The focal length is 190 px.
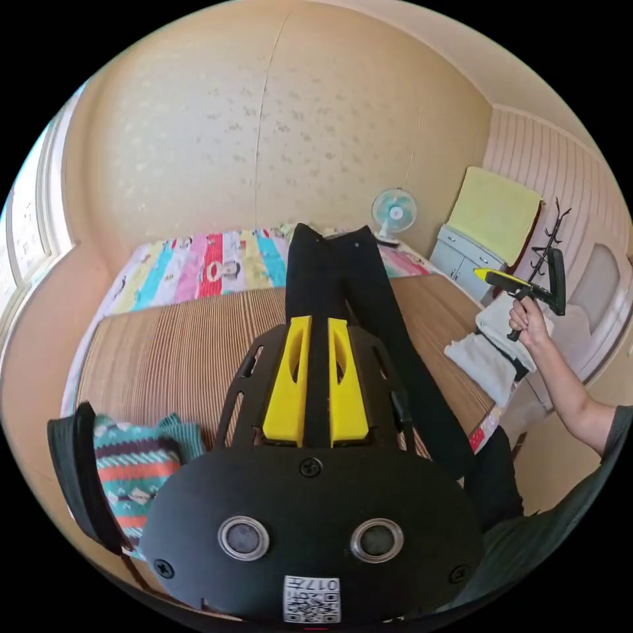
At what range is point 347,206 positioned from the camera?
131.0 centimetres

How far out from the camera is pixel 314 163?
100.1cm

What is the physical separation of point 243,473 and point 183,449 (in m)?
0.354

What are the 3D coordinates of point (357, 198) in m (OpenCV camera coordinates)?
(0.315, -1.000, 1.290)

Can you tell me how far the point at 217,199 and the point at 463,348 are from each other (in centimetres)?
155.0

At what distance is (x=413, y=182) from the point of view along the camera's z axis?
1.302 m

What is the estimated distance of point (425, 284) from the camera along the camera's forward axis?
96.6cm

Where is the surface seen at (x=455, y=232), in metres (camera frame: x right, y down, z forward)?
(1.511, -1.001, 1.585)

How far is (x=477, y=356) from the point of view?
54.1 centimetres

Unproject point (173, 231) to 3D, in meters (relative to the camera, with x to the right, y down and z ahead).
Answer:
(-0.995, -0.631, 0.954)

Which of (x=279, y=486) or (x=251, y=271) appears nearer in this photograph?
(x=279, y=486)

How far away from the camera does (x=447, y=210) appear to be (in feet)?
5.274

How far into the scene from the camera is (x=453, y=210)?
161.2 cm

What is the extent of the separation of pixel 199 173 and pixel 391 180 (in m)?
1.466

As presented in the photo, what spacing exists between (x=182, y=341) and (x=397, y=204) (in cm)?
150.0

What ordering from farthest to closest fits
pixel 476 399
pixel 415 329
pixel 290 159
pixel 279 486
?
pixel 290 159 > pixel 415 329 > pixel 476 399 > pixel 279 486

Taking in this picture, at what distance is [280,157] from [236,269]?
84.5 centimetres

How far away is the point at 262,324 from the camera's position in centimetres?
57.1

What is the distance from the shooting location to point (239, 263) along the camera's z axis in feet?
2.720

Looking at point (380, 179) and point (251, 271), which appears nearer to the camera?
point (251, 271)

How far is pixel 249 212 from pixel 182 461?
4.455 ft

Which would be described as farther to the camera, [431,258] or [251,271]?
[431,258]

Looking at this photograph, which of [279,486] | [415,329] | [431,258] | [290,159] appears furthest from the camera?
[431,258]
